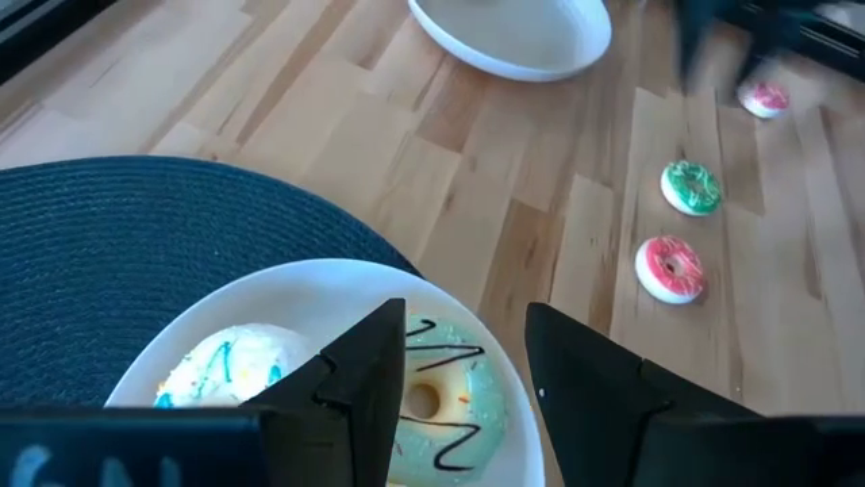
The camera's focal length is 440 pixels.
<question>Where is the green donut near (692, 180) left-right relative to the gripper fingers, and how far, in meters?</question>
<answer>right 0.197 meters</answer>
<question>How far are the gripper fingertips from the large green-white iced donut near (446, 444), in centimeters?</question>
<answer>around 11.2 centimeters</answer>
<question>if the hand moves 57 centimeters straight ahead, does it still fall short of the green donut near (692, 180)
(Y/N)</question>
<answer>N</answer>
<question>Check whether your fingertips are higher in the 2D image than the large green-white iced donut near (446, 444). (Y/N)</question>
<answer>Y</answer>
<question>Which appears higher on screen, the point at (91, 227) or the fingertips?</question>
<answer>the point at (91, 227)</answer>
